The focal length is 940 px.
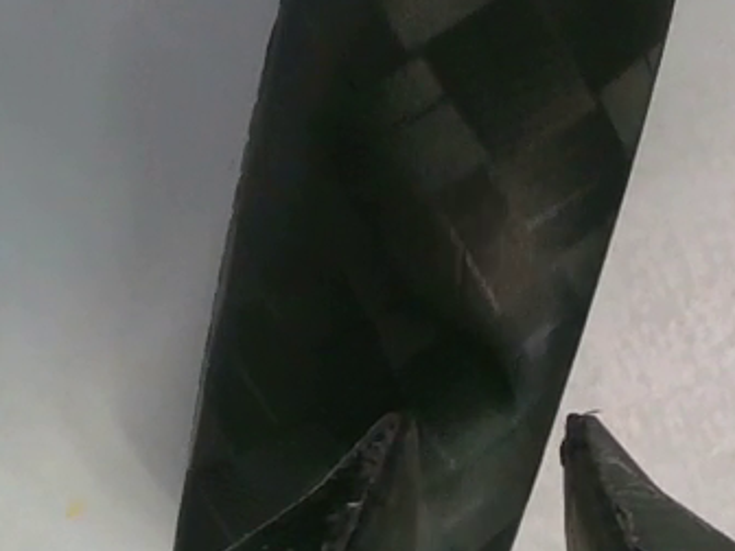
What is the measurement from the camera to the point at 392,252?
0.148 metres

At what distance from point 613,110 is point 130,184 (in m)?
0.090

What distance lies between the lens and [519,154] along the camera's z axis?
0.481 ft

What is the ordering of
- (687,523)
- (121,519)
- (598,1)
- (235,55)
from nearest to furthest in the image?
(687,523) → (598,1) → (235,55) → (121,519)

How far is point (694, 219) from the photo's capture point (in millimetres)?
185

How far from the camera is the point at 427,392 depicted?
5.99 inches

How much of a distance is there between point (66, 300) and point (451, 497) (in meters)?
0.084

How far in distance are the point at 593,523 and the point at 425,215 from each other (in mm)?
62

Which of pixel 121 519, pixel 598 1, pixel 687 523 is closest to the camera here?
pixel 687 523

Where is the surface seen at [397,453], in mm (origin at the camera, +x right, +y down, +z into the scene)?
(4, 24, 128)

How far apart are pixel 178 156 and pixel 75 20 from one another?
0.028 m

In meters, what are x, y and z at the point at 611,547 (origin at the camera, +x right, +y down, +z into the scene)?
(0.024, 0.027, 0.088)

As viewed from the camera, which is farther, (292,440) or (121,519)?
(121,519)

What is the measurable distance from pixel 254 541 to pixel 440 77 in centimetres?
7.8

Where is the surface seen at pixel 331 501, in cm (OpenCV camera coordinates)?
(-0.4, 2.5, 10.5)

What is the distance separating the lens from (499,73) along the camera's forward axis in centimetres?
14.4

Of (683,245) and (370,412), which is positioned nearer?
(370,412)

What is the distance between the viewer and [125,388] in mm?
193

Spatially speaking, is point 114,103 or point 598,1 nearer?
point 598,1

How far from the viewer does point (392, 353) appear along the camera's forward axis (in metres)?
0.151

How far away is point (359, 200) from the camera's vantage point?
0.482ft

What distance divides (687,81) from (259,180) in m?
0.086

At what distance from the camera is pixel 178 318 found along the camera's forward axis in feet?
0.621
